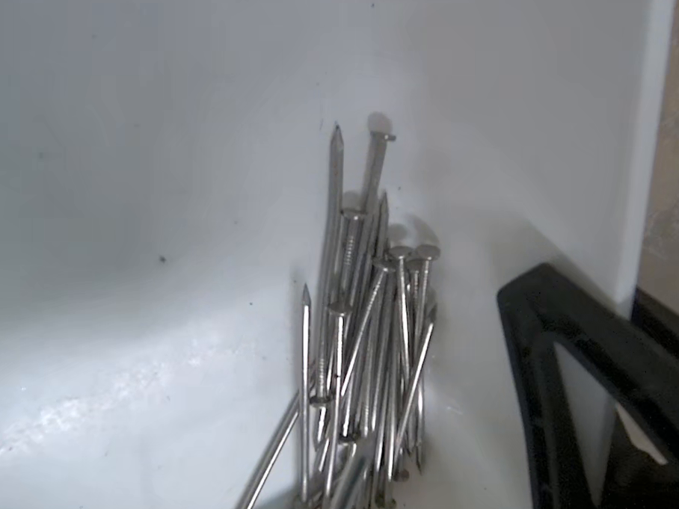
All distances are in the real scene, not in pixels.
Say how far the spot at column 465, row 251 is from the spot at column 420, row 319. 0.028 metres
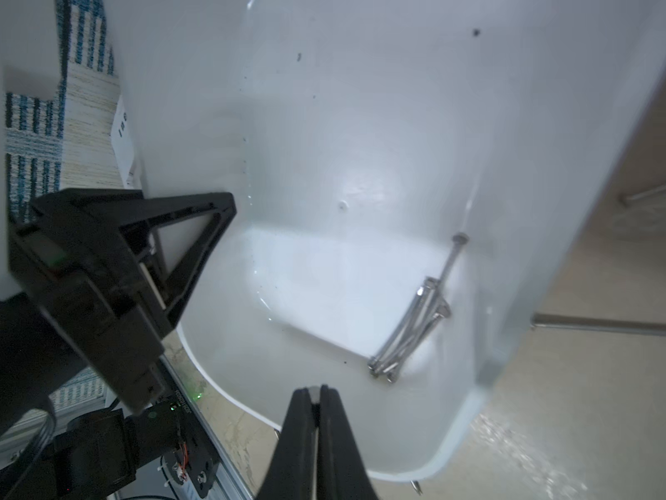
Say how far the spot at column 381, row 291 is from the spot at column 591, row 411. 0.118 metres
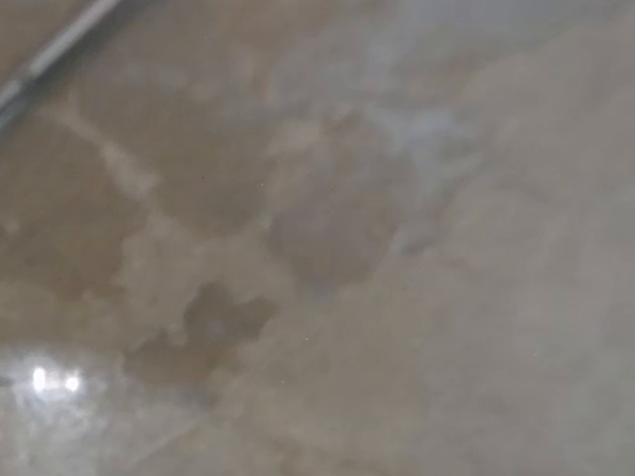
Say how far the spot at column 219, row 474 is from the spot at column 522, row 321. 0.036 metres
